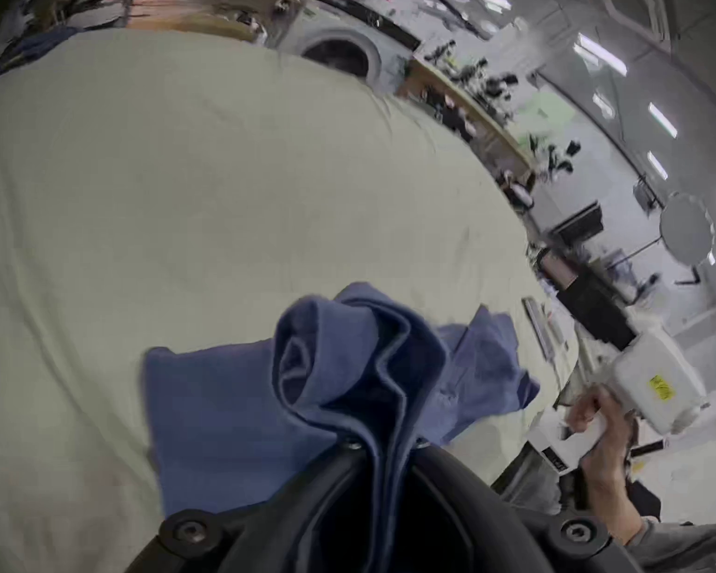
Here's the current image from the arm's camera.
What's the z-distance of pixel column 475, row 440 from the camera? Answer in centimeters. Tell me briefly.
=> Maybe 27.8 cm.
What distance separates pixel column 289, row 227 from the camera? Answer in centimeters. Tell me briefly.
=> I'd say 27.5 cm.
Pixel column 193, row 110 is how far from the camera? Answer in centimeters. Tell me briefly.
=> It's roughly 27.9 cm from the lens.
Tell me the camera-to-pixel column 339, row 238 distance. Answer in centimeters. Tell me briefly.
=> Estimated at 30.7 cm.
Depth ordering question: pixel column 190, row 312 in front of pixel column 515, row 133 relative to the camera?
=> Yes.
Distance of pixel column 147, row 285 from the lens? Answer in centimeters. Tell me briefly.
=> Somewhere near 16.7 cm.
